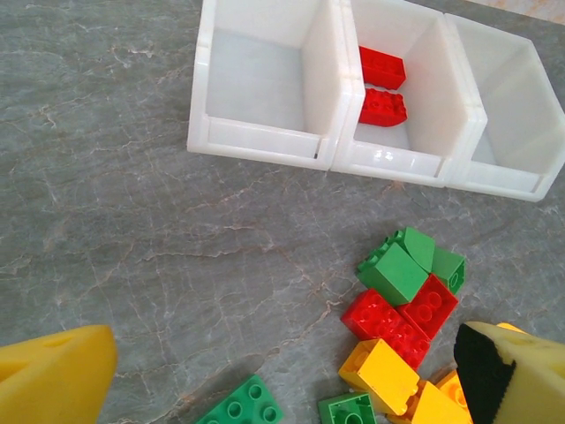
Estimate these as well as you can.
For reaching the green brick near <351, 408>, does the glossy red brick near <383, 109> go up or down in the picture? Down
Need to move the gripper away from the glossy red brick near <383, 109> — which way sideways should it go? Left
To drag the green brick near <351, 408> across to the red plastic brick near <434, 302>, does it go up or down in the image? Up
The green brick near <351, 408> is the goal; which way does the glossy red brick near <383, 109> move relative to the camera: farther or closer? Closer
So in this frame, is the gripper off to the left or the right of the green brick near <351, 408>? Left
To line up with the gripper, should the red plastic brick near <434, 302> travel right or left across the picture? Left
